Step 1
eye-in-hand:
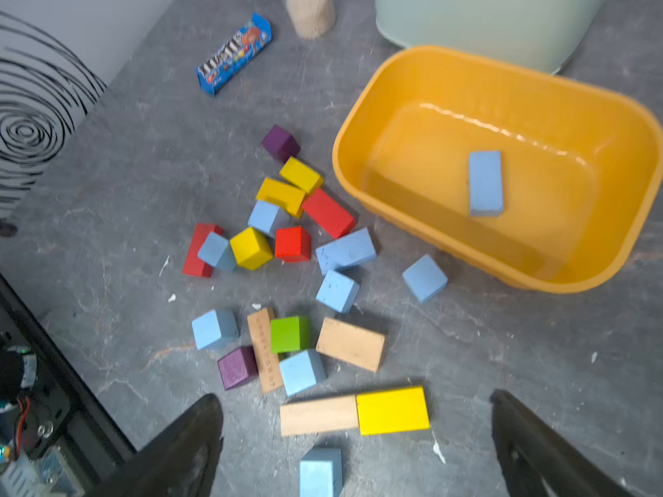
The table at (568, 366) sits 9.3 in from the camera.
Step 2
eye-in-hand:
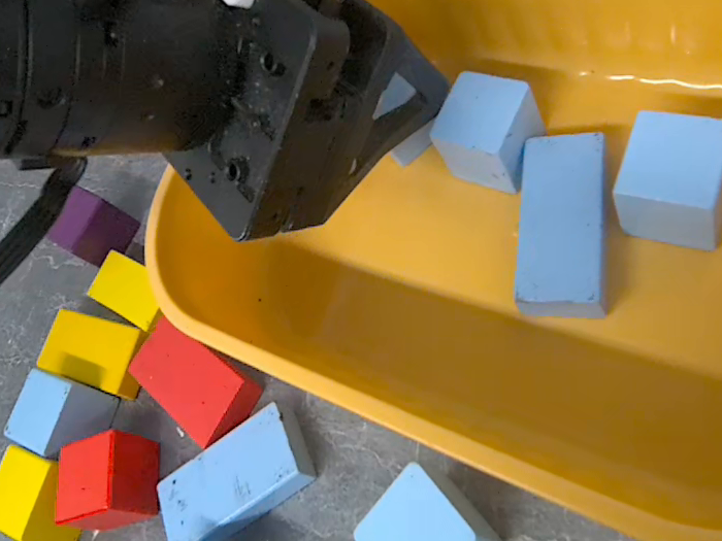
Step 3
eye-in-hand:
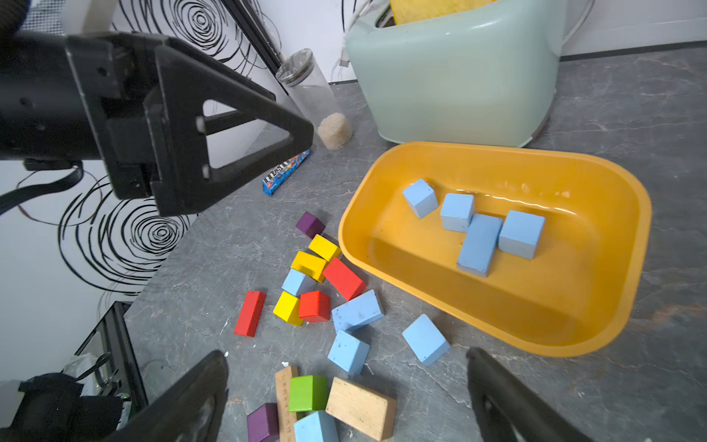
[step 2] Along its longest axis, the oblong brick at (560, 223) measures 2.4 in.
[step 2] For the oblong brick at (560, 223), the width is 1.1 in.
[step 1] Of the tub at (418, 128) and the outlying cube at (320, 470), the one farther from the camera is the tub.
